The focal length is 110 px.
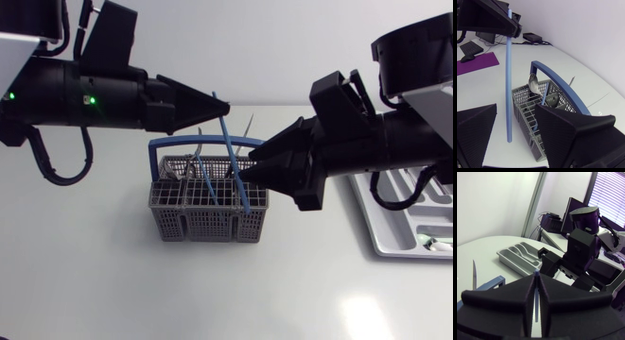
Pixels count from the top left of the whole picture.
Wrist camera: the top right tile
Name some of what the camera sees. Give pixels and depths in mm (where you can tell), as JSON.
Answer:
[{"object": "basket", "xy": [528, 101], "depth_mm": 298}, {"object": "spoon", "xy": [533, 81], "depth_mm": 285}, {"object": "blue handle", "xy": [509, 84]}]

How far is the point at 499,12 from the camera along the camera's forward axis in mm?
76

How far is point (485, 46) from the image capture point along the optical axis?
3.048 feet

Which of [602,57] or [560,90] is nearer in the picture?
[560,90]

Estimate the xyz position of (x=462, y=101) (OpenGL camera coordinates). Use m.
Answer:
(-0.348, -0.086, -0.381)

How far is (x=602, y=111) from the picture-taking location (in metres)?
0.433

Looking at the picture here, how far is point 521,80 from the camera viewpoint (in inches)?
21.56

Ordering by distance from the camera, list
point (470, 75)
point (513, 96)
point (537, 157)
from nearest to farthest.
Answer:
point (537, 157) → point (513, 96) → point (470, 75)

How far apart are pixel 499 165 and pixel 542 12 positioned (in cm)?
122.5

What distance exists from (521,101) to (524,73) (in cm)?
32.9

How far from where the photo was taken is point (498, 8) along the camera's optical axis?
80 millimetres

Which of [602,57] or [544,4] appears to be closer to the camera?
[602,57]

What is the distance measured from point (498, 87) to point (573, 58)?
640 millimetres

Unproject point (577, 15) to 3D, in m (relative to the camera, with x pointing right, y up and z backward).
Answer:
(0.298, 0.491, -0.636)

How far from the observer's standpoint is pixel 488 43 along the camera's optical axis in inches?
38.95

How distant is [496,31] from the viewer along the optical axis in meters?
0.088

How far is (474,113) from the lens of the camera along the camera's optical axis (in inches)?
2.50

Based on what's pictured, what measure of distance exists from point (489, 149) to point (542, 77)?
43.6 cm
